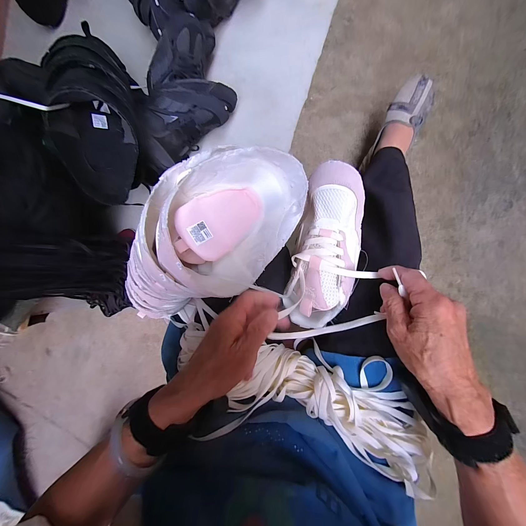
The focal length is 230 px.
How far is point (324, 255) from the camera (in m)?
0.259
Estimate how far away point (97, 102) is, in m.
0.416
